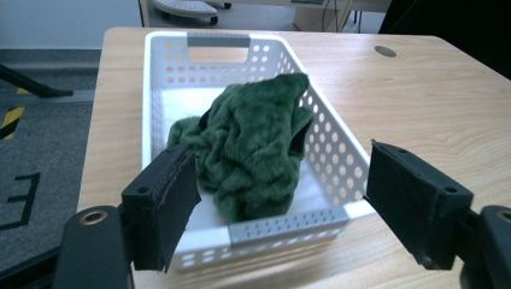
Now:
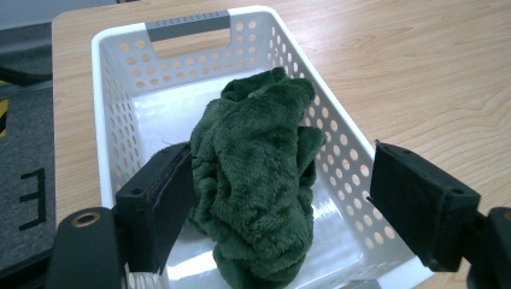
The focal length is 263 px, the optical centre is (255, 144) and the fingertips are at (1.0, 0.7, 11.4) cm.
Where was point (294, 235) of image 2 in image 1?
[284, 167]
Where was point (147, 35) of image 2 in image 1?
[186, 41]
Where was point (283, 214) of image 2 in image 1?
[278, 147]
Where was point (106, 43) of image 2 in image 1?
[155, 41]
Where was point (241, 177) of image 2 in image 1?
[249, 122]
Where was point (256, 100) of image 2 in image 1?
[265, 81]
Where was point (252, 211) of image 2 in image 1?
[255, 144]
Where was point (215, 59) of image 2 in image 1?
[232, 71]
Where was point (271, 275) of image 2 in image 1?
[262, 205]
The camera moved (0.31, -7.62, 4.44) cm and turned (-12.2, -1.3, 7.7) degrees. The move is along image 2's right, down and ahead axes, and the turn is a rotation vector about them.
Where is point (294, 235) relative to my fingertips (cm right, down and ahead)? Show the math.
In image 1: (284, 167)
Lens distortion: small
Without the rotation = (284, 167) rotated by (12.2, 1.3, -7.7) degrees = (289, 106)
Shift in y = 106 - 235 = -129 px
Pixels from centre = 106 - 144 = -38 px
Depth = (focal length · move down - pixels from centre · move ahead) / shift = (263 · (-7.62) - (-38) · 4.44) / (-129) = (-2004.06 - (-168.72)) / (-129) = -1835.34 / (-129) = 14.2 cm
Right of the camera = (x - centre x) · depth / focal length = (294 - 255) · 14.2 / 263 = 2.1 cm
Down from the camera = (y - centre y) · depth / focal length = (235 - 144) · 14.2 / 263 = 4.9 cm
From the fingertips = (right, down, depth) - fingertips = (2.1, 4.9, 14.2) - (1.0, 0.7, 11.4) = (1.1, 4.2, 2.8) cm
Between the fingers? no
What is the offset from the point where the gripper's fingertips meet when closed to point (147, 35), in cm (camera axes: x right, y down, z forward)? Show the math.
In image 1: (186, 41)
Lens distortion: small
Without the rotation = (186, 41) rotated by (12.2, 1.3, -7.7) degrees = (166, -18)
Shift in y = -18 - 35 = -53 px
Pixels from centre = -18 - 144 = -162 px
Depth = (focal length · move down - pixels from centre · move ahead) / shift = (263 · (-7.62) - (-162) · 4.44) / (-53) = (-2004.06 - (-719.28)) / (-53) = -1284.78 / (-53) = 24.2 cm
Right of the camera ≈ -10.1 cm
Down from the camera ≈ -10.2 cm
From the fingertips = (right, down, depth) - fingertips = (-10.1, -10.2, 24.2) - (1.0, 0.7, 11.4) = (-11.1, -10.9, 12.8) cm
Between the fingers? no
